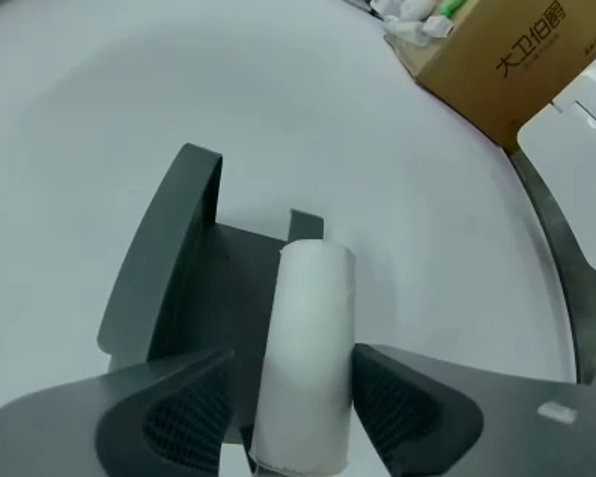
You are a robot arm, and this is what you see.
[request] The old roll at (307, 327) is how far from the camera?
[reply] roughly 3.8 inches
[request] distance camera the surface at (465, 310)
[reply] roughly 10.1 inches
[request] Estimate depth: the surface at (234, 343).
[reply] roughly 6.2 inches
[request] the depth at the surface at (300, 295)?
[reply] roughly 4.0 inches
